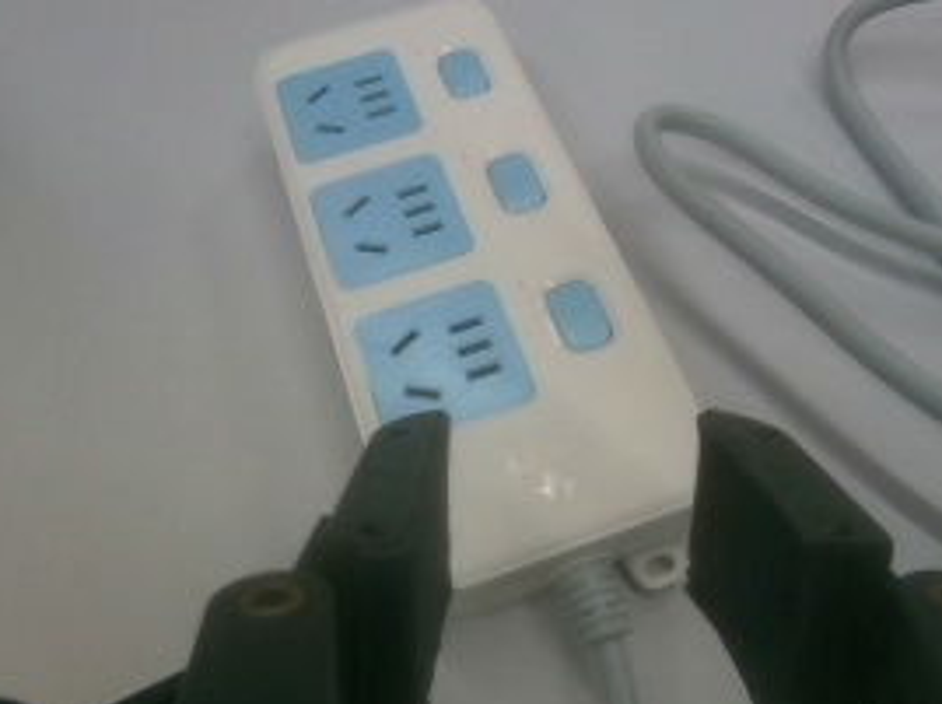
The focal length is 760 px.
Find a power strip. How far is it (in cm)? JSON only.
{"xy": [488, 320], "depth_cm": 17.5}
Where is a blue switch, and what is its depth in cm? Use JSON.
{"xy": [576, 309], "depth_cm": 17.5}
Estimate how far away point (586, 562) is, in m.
0.159
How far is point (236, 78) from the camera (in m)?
0.250
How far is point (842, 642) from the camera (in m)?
0.073
